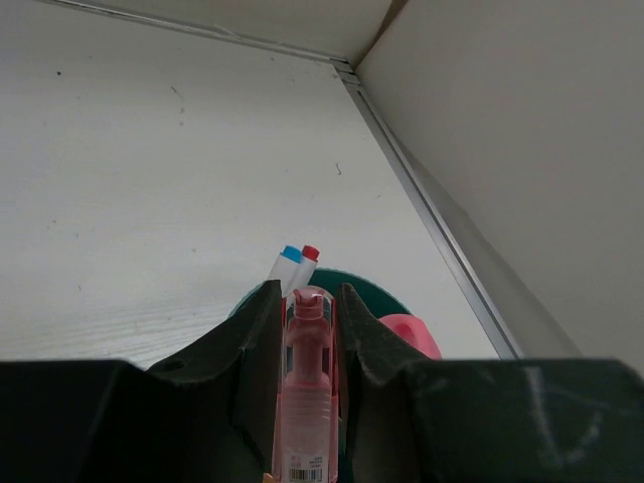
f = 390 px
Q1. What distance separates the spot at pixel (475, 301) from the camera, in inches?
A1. about 18.5 in

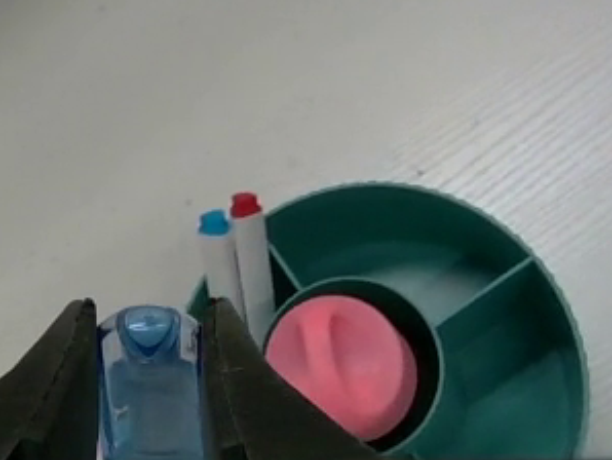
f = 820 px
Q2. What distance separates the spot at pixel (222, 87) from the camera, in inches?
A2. about 18.2 in

